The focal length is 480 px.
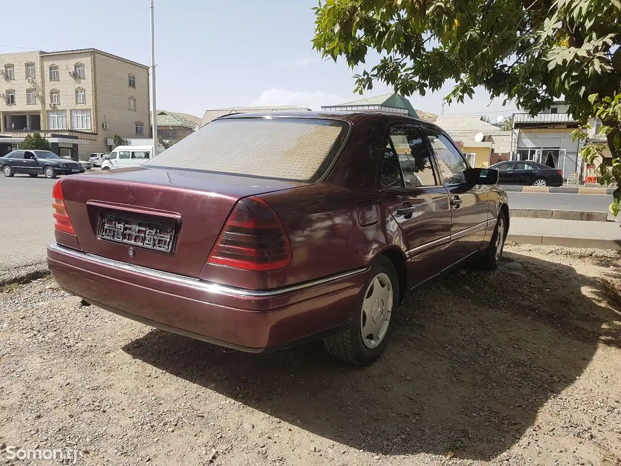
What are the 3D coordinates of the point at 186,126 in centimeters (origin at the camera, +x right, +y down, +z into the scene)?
(-1554, -1335, 6009)

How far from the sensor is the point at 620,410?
2.79 m

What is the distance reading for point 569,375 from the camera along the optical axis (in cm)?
322

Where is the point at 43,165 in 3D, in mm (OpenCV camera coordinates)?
(-13744, -3468, 24703)

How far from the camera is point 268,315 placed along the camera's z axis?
225cm

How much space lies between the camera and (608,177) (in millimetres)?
3674

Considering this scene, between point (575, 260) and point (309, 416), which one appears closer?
point (309, 416)

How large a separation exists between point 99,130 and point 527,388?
182ft

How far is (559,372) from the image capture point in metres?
3.25

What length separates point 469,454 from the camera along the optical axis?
91.7 inches

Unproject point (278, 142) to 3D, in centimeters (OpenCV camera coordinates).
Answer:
(-21, -59, 311)

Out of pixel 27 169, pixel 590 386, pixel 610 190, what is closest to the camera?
pixel 590 386

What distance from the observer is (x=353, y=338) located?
284cm

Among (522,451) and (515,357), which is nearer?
(522,451)

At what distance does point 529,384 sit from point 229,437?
76.1 inches

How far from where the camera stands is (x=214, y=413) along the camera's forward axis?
2551 mm

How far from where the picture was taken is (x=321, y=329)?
102 inches

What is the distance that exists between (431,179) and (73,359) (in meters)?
2.88

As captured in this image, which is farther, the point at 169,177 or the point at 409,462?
the point at 169,177

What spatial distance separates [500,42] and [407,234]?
267 centimetres

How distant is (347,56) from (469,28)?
75.2 inches

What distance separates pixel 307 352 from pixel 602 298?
343 centimetres

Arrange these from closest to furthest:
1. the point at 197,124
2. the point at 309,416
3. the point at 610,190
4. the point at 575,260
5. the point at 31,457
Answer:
1. the point at 31,457
2. the point at 309,416
3. the point at 575,260
4. the point at 610,190
5. the point at 197,124
